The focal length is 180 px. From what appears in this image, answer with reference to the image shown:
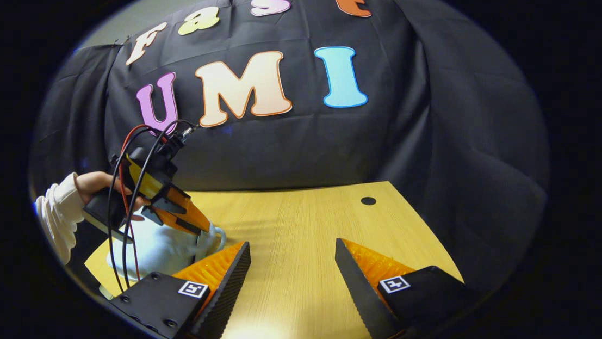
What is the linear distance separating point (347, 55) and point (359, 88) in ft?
0.556

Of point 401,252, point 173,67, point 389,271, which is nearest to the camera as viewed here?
point 389,271

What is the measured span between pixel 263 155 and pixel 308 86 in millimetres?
344

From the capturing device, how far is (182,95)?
1.767 feet

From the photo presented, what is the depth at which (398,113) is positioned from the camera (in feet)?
1.949

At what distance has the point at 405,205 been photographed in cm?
51.5

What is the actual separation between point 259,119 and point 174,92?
0.432m

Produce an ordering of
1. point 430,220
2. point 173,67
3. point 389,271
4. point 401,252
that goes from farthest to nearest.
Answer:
point 430,220, point 173,67, point 401,252, point 389,271

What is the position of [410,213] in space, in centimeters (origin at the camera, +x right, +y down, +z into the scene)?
(36.4, 16.3, 47.1)

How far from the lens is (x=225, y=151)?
646 mm

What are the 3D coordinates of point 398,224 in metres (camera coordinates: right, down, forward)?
(0.298, 0.186, 0.437)

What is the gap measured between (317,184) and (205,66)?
749mm

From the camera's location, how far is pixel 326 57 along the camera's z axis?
0.529m

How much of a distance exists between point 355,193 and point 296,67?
1.946ft

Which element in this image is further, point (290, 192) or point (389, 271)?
point (290, 192)

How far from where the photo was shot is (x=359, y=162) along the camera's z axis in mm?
671

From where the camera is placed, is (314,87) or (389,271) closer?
(389,271)

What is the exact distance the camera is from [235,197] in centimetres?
67.5

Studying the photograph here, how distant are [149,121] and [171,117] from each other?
0.157m

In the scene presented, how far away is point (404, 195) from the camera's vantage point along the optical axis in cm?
73.0

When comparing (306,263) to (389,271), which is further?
(306,263)

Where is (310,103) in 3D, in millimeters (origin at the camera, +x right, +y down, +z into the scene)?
(39, -273, 589)

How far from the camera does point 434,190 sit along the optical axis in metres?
0.636
